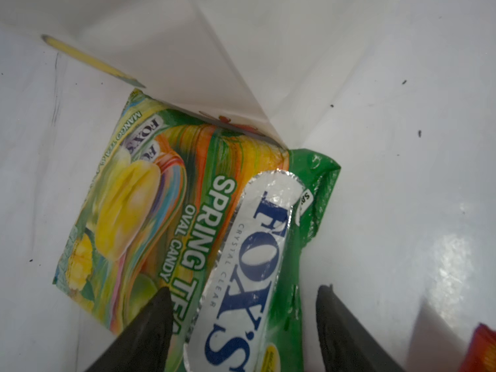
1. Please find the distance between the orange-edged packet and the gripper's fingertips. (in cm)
The gap is 8.7cm.
